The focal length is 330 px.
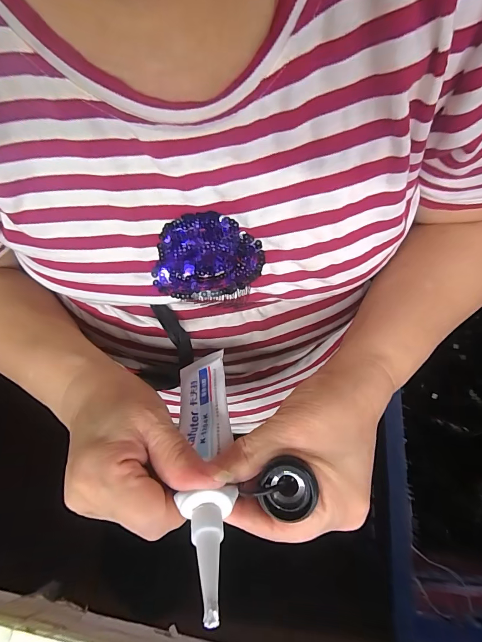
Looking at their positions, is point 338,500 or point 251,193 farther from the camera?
point 251,193

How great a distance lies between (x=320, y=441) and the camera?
16.5 cm

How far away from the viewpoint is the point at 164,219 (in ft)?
0.686

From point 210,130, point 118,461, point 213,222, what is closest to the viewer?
point 118,461

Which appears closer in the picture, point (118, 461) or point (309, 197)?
point (118, 461)

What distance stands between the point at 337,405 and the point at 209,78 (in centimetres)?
17.3

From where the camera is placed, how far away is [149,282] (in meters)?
0.221

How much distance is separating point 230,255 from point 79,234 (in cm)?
9.5

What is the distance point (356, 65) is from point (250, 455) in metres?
0.188

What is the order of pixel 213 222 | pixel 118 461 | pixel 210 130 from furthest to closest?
pixel 213 222
pixel 210 130
pixel 118 461

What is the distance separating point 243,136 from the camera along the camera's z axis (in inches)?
7.17

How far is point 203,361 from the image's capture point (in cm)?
23.7

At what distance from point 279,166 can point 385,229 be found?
0.075 meters

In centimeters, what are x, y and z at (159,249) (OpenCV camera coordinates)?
(-5.3, -4.5, 21.7)

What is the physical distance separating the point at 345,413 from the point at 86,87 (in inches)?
8.01

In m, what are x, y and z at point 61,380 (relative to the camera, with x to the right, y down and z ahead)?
(-0.117, 0.039, 0.215)

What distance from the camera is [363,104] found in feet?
0.545

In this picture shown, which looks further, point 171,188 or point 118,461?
point 171,188

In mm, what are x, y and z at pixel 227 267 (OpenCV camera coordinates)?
(-9, -34, 219)

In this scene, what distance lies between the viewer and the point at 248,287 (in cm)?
22.1

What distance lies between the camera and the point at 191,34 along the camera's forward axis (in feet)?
0.502

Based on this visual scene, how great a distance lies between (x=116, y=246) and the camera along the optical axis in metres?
0.214
